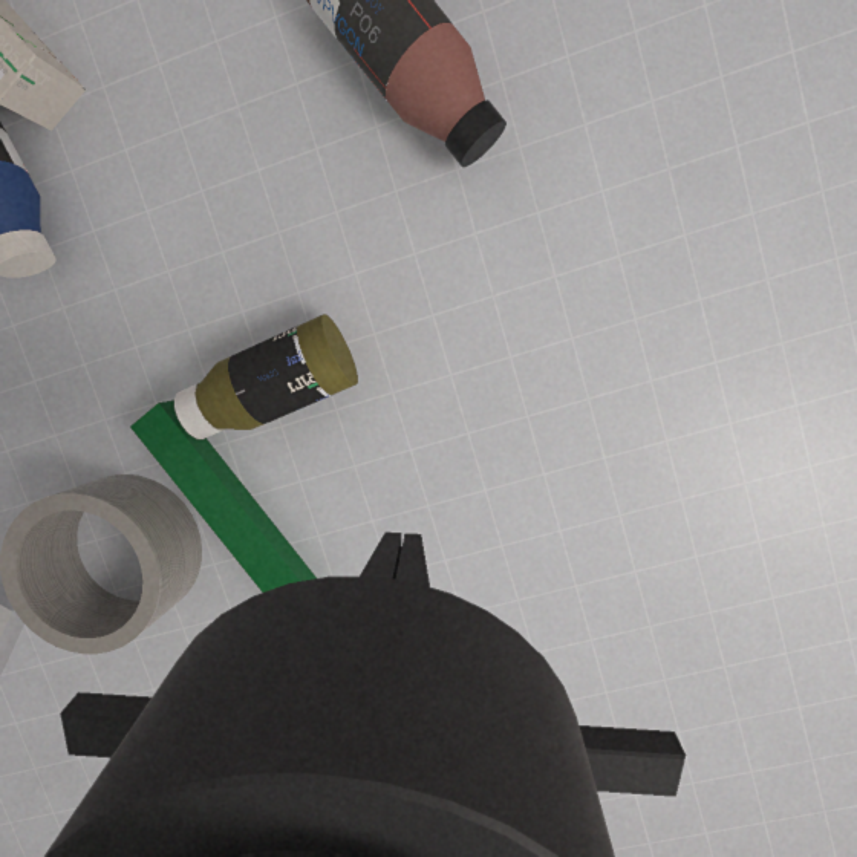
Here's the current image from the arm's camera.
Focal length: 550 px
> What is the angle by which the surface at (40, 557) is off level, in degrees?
90°
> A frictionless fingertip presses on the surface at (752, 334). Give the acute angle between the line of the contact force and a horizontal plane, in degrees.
90°
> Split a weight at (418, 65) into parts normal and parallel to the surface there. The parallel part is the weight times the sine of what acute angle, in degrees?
14°
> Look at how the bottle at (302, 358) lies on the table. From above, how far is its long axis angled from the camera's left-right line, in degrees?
23°
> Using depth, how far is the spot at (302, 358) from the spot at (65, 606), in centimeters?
21.7 centimetres
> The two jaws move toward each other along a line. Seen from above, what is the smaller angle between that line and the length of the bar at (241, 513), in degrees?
50°
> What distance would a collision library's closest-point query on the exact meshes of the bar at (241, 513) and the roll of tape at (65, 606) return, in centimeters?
1.5 centimetres
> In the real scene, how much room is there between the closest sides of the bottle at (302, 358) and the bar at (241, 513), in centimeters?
0.9 centimetres
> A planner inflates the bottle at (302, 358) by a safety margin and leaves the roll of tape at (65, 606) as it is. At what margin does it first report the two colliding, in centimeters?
5.1 centimetres
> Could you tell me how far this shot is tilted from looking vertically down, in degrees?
10°
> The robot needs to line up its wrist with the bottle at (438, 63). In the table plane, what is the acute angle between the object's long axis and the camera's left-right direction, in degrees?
50°
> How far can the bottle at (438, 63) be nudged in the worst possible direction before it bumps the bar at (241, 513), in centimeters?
20.8 centimetres
